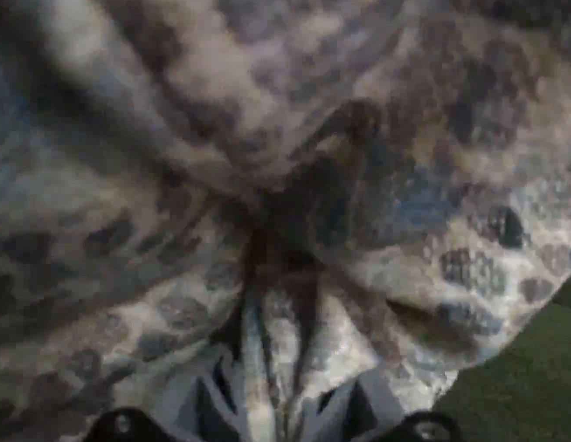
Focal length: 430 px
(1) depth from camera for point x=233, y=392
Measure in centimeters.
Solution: 9.1
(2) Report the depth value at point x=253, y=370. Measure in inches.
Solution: 3.8
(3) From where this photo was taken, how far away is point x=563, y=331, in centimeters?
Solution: 28.0
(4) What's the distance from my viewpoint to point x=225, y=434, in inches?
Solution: 3.2
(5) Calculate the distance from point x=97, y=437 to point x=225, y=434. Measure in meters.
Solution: 0.025
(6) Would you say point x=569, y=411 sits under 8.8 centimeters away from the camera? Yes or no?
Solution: no
